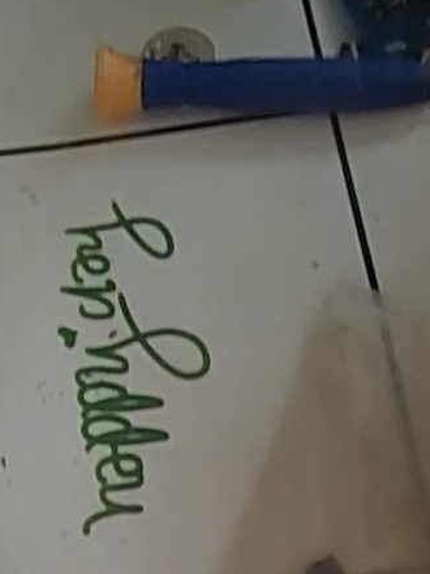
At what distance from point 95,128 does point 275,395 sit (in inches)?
3.30

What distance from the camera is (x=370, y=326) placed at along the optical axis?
0.656ft

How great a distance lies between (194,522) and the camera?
184mm

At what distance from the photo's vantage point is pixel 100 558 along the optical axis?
0.596 ft

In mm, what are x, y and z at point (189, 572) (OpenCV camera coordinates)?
(-5, 62, 180)

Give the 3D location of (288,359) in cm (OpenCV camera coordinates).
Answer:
(1.7, 1.7, 19.9)

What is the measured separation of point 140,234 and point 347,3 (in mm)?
85

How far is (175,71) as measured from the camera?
223 millimetres

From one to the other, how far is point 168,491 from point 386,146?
103 millimetres

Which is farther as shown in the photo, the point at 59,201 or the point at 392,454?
the point at 59,201

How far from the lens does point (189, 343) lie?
204mm

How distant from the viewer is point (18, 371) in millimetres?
199

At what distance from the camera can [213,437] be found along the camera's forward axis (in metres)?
0.192

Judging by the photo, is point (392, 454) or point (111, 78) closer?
point (392, 454)

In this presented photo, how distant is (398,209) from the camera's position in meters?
0.218

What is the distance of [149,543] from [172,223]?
0.259 feet

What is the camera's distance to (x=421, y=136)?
22.8 centimetres

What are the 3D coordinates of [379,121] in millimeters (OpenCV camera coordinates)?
(41, -41, 227)

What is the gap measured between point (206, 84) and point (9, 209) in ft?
0.193

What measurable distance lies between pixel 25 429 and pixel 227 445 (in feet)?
0.153

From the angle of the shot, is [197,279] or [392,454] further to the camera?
[197,279]
